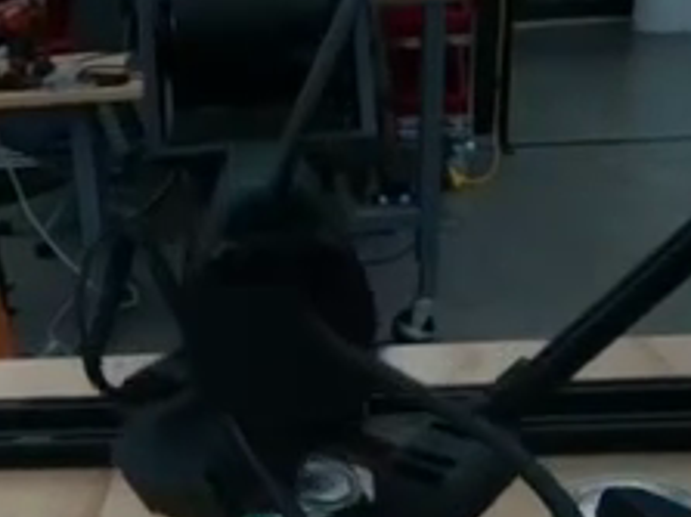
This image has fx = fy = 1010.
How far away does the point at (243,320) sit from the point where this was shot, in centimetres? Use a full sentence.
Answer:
The camera is separated from the point at (243,320) by 30.0 cm.
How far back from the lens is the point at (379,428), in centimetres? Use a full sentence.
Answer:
The camera is separated from the point at (379,428) by 41.4 cm.
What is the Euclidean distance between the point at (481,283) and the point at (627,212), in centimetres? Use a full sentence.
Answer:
From the point at (481,283) to the point at (627,212) it is 95.2 cm.
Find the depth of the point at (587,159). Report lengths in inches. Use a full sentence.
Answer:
Seen from the camera, the point at (587,159) lies at a depth of 185.9 in.
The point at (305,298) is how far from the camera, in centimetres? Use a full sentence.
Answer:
The distance from the camera to the point at (305,298) is 30.1 cm.
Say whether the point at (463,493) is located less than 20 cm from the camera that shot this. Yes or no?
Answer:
No.
